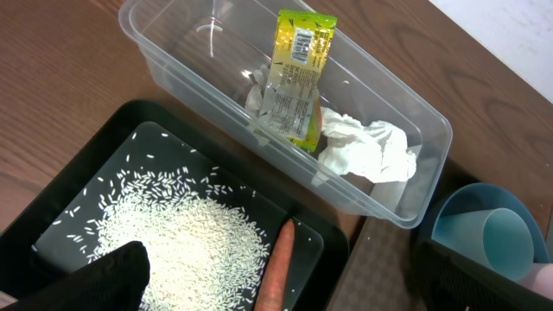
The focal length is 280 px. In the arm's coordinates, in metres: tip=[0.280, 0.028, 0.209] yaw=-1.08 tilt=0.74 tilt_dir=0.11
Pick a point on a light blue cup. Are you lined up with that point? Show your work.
Light blue cup: at (498, 251)
Where the gripper would land if it went straight down: (210, 229)
Offset right in the picture ~ 0.323 m
Offset up in the picture ~ -0.024 m
Picture right, in the arm's axes = (cos(yaw), sin(yaw)) = (cos(-1.08), sin(-1.08)) = (0.471, -0.882)
Picture up, in the arm's axes = (-sin(yaw), cos(yaw)) = (0.882, 0.471)
Move = offset right * picture right + offset up * picture up = 0.323 * (0.471, -0.882) + (-0.024) * (0.882, 0.471) = (0.131, -0.296) m
New position = tip + move = (0.280, 0.028) + (0.131, -0.296) = (0.411, -0.268) m
Distance to move = sqrt(0.131**2 + (-0.296)**2) = 0.324 m
Lined up (within 0.02 m)? 0.324 >= 0.02, so no
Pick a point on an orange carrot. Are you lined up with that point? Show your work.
Orange carrot: at (271, 284)
Where the gripper would land if it went straight down: (210, 229)
Offset right in the picture ~ 0.062 m
Offset up in the picture ~ -0.054 m
Picture right, in the arm's axes = (cos(yaw), sin(yaw)) = (cos(-1.08), sin(-1.08)) = (0.471, -0.882)
Picture up, in the arm's axes = (-sin(yaw), cos(yaw)) = (0.882, 0.471)
Move = offset right * picture right + offset up * picture up = 0.062 * (0.471, -0.882) + (-0.054) * (0.882, 0.471) = (-0.018, -0.080) m
New position = tip + move = (0.280, 0.028) + (-0.018, -0.080) = (0.262, -0.052) m
Distance to move = sqrt((-0.018)**2 + (-0.080)**2) = 0.082 m
Lined up (within 0.02 m)? 0.082 >= 0.02, so no
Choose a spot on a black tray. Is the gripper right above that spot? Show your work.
Black tray: at (143, 117)
Where the gripper would land if it went straight down: (210, 229)
Offset right in the picture ~ -0.075 m
Offset up in the picture ~ 0.112 m
Picture right, in the arm's axes = (cos(yaw), sin(yaw)) = (cos(-1.08), sin(-1.08)) = (0.471, -0.882)
Picture up, in the arm's axes = (-sin(yaw), cos(yaw)) = (0.882, 0.471)
Move = offset right * picture right + offset up * picture up = -0.075 * (0.471, -0.882) + 0.112 * (0.882, 0.471) = (0.063, 0.119) m
New position = tip + move = (0.280, 0.028) + (0.063, 0.119) = (0.343, 0.147) m
Distance to move = sqrt(0.063**2 + 0.119**2) = 0.135 m
Lined up (within 0.02 m)? 0.135 >= 0.02, so no
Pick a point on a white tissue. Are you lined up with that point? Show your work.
White tissue: at (365, 151)
Where the gripper would land if it went straight down: (210, 229)
Offset right in the picture ~ 0.155 m
Offset up in the picture ~ 0.085 m
Picture right, in the arm's axes = (cos(yaw), sin(yaw)) = (cos(-1.08), sin(-1.08)) = (0.471, -0.882)
Picture up, in the arm's axes = (-sin(yaw), cos(yaw)) = (0.882, 0.471)
Move = offset right * picture right + offset up * picture up = 0.155 * (0.471, -0.882) + 0.085 * (0.882, 0.471) = (0.148, -0.097) m
New position = tip + move = (0.280, 0.028) + (0.148, -0.097) = (0.428, -0.069) m
Distance to move = sqrt(0.148**2 + (-0.097)**2) = 0.177 m
Lined up (within 0.02 m)? 0.177 >= 0.02, so no
